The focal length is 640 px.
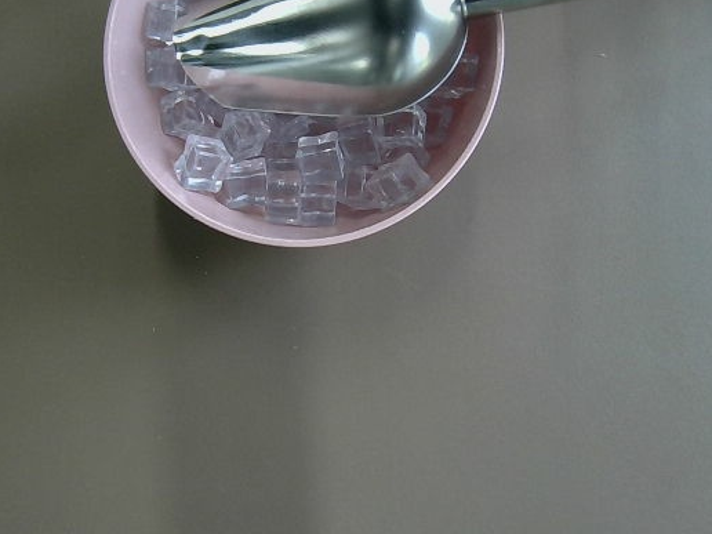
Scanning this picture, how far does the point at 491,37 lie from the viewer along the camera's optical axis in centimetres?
31.4

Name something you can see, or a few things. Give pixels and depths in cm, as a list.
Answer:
- metal scoop [329,24]: 29.7 cm

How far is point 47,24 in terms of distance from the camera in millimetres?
413

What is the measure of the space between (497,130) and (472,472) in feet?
0.696

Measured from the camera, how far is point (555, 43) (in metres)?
0.405

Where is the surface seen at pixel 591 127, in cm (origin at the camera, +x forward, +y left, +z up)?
(40.2, -14.6, 8.7)

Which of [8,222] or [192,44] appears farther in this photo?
[8,222]

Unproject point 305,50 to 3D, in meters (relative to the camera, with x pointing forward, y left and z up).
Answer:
(0.304, 0.024, 0.104)

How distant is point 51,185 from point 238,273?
0.447 ft

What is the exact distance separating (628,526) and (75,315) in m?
0.365

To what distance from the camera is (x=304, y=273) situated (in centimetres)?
40.2

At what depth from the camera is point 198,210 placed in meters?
0.311

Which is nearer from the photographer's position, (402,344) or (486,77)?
(486,77)

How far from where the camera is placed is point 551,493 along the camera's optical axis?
39.3cm

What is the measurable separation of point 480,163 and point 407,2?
13.8 cm

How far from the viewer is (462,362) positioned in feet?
1.304

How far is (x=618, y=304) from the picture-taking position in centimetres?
39.7

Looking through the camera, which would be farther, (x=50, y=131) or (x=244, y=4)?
(x=50, y=131)
